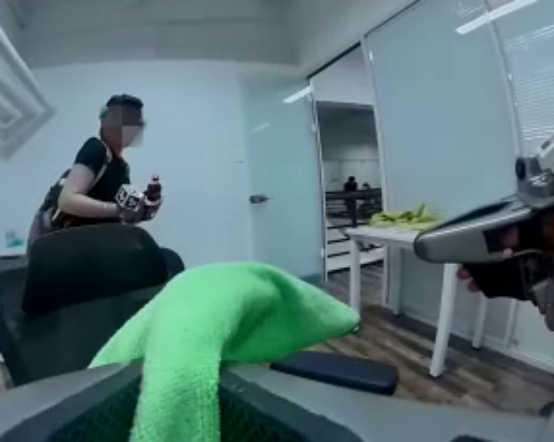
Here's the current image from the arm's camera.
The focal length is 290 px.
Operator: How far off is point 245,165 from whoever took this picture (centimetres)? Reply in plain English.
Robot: The depth of point 245,165 is 303 cm.
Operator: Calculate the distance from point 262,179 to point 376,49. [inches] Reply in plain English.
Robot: The segment joining point 262,179 and point 376,49 has a length of 65 in.
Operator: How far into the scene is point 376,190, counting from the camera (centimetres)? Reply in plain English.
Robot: The depth of point 376,190 is 380 cm.
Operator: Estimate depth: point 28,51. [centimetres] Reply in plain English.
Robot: Seen from the camera, point 28,51 lies at a depth of 194 cm.
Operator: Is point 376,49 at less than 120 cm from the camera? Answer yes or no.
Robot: No.
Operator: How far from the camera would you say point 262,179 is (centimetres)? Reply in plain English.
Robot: The camera is separated from point 262,179 by 312 cm.
